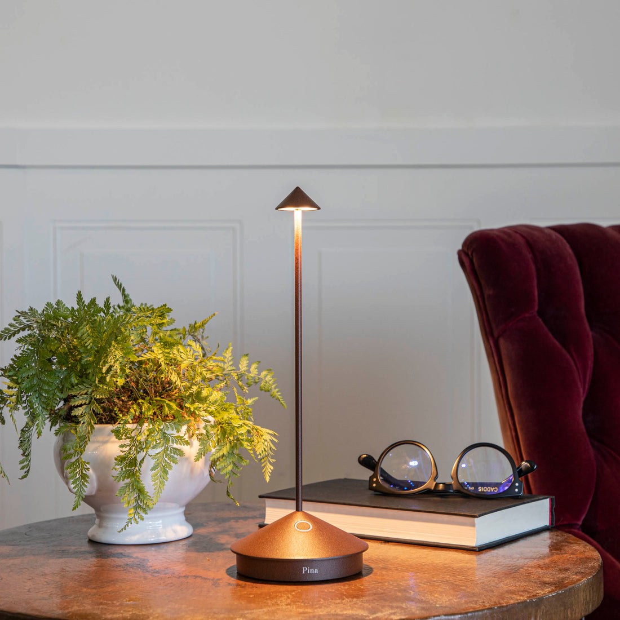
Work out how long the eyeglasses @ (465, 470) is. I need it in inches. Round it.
6 inches
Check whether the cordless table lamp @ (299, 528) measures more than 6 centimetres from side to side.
yes
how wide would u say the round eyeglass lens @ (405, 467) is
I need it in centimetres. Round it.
5 centimetres
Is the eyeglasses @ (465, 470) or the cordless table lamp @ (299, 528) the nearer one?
the cordless table lamp
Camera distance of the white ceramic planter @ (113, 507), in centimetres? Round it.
88 centimetres
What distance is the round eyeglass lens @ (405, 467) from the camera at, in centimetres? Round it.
93 centimetres
